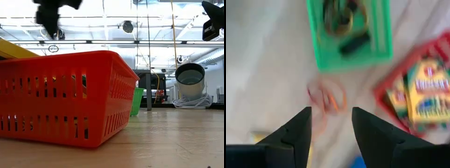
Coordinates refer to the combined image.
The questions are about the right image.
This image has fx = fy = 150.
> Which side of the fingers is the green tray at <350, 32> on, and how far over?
right: 4.4 centimeters
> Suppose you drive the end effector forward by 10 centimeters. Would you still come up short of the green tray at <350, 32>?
yes
